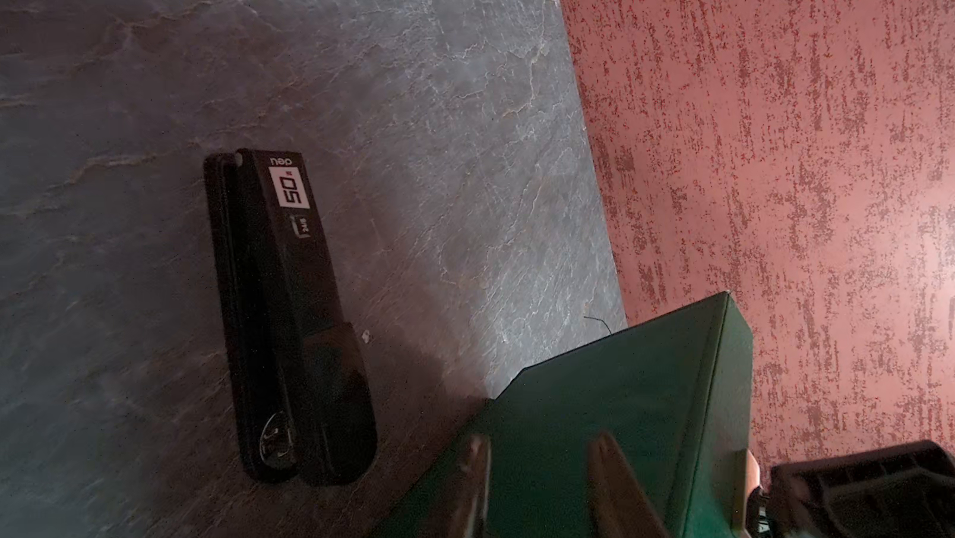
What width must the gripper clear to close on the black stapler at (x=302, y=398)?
Approximately 6 cm.
